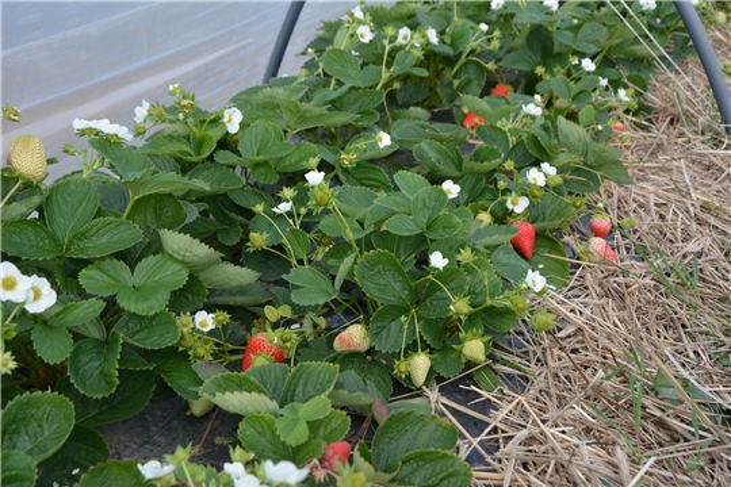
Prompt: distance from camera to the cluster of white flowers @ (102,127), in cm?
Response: 92

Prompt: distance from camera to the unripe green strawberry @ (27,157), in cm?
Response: 84

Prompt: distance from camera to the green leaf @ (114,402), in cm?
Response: 82

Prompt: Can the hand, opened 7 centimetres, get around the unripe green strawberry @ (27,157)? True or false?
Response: true

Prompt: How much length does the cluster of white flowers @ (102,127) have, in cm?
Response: 5

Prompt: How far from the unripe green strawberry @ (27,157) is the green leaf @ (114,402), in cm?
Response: 19

